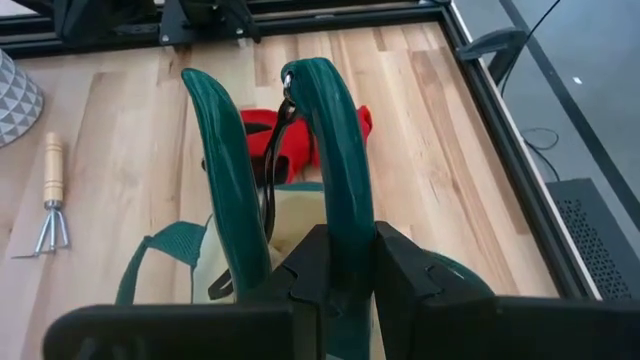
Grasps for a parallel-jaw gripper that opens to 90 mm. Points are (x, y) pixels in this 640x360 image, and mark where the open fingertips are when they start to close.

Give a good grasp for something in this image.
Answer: [[42, 177], [74, 169]]

